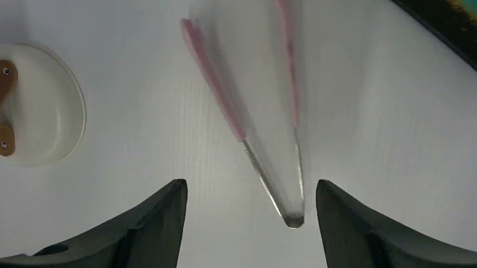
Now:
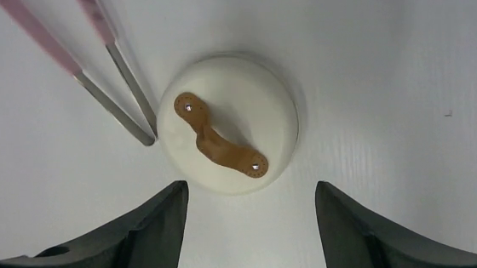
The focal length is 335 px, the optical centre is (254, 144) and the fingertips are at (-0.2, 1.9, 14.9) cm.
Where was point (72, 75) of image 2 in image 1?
[241, 141]
